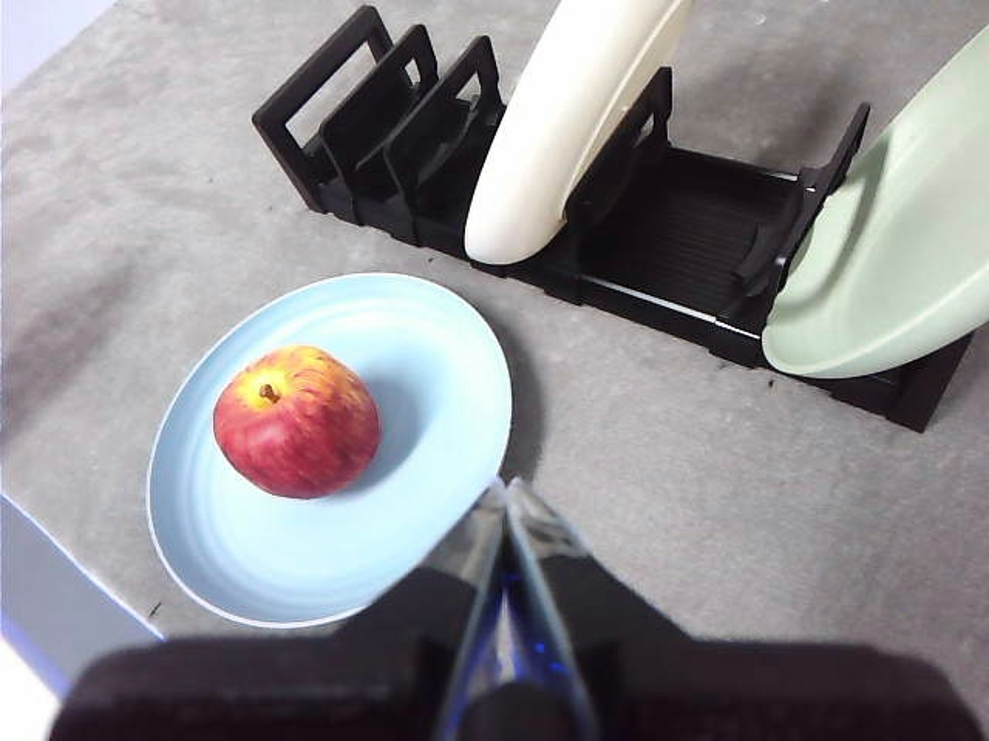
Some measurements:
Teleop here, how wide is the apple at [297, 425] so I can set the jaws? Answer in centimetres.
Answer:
7.4
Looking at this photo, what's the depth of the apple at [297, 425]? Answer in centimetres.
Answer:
31.5
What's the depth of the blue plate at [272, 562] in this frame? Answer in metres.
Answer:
0.351
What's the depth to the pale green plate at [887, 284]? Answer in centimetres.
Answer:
30.3
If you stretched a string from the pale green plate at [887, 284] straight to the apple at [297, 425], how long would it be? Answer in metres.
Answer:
0.267
